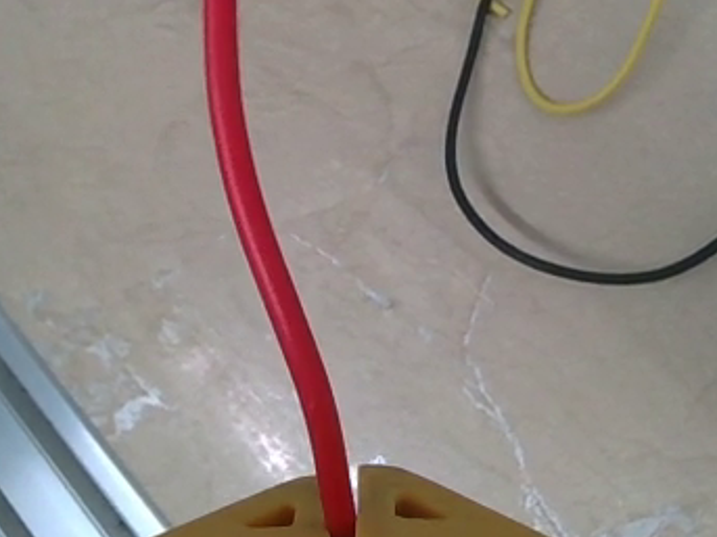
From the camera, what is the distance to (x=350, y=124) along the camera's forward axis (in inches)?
10.21

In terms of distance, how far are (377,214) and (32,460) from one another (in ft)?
0.469

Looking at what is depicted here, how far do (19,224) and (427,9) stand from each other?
16.1cm

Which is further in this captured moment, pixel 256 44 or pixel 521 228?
pixel 256 44

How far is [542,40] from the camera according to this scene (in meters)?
0.245

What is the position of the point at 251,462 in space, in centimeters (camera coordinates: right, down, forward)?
(-3.3, 6.0, 25.7)

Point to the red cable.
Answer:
(245, 180)

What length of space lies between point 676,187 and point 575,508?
9.3cm

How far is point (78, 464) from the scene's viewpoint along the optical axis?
27.3cm

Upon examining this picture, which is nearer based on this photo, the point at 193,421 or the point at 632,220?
the point at 632,220

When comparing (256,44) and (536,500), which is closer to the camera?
(536,500)

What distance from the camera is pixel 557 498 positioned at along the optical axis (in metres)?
0.231

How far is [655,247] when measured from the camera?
0.230 metres

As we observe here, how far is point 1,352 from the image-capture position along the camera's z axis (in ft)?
0.941

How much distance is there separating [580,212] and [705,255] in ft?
0.116

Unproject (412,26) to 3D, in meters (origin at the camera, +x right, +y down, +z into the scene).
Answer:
(0.017, -0.077, 0.257)

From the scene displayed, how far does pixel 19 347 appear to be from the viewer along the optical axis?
0.285 m

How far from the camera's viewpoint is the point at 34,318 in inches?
11.22
